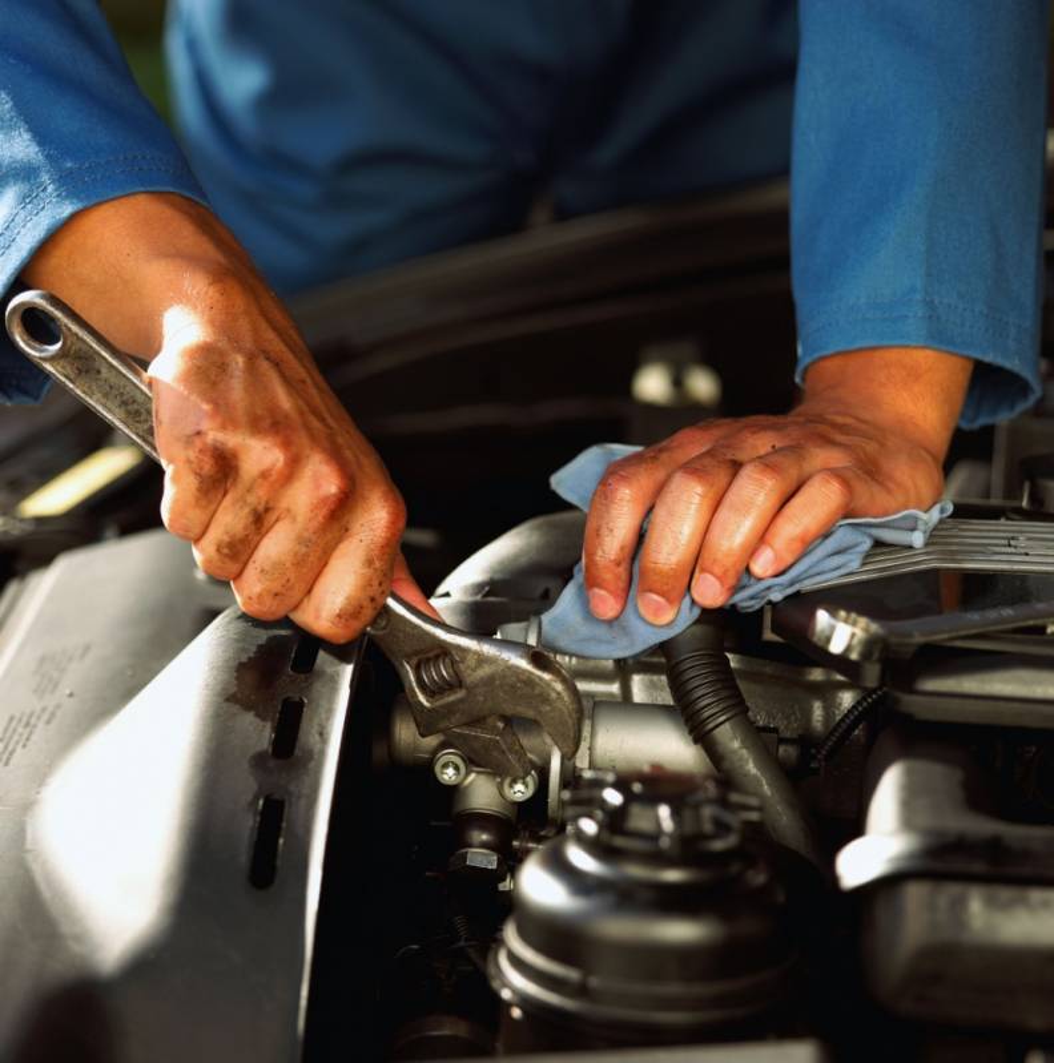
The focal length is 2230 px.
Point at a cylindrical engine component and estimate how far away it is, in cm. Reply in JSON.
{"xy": [642, 923], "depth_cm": 71.0}
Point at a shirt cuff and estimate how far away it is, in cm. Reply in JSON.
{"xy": [945, 334], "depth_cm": 107.3}
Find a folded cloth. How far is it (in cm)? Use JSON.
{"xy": [749, 591], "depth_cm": 89.8}
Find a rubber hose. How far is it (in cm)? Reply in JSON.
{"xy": [732, 731], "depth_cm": 84.1}
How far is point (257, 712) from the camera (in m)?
0.866
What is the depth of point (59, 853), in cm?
84.2
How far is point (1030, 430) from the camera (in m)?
1.195
